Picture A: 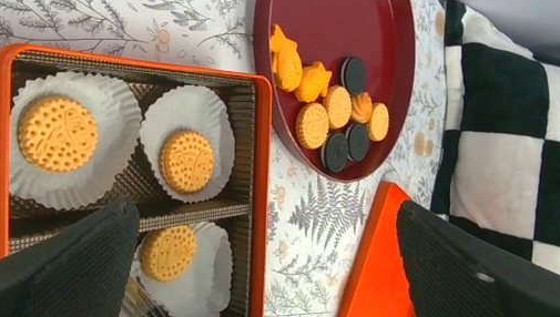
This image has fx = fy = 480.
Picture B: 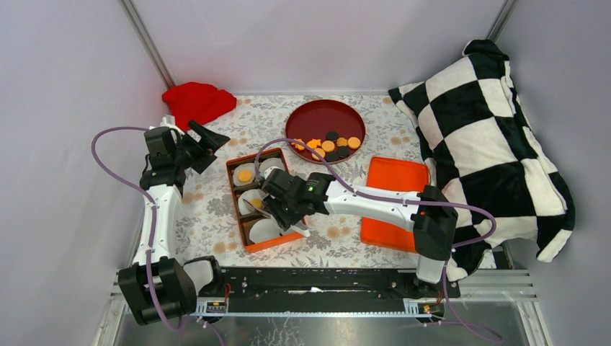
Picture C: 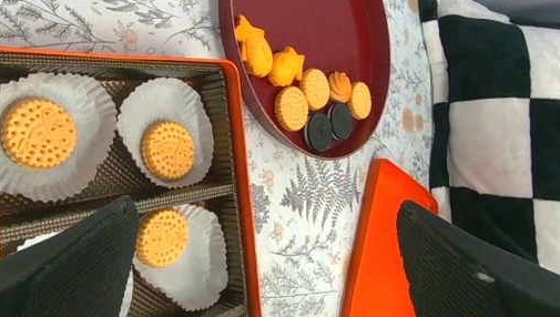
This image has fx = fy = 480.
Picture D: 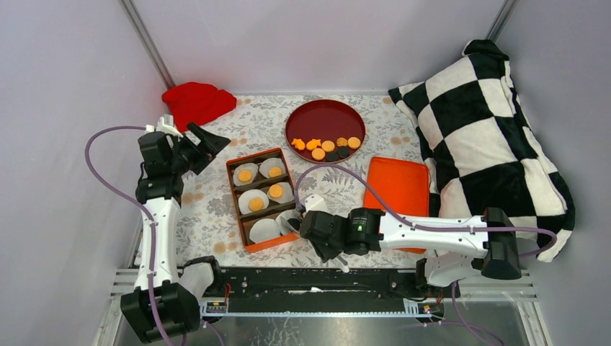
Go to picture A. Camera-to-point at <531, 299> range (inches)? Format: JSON {"value_in": 2.9}
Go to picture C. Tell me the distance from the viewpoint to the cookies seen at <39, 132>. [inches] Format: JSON {"value_in": 12.4}
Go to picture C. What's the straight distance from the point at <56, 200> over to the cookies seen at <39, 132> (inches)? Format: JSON {"value_in": 1.8}
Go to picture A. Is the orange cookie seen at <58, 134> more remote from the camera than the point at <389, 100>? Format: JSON {"value": false}
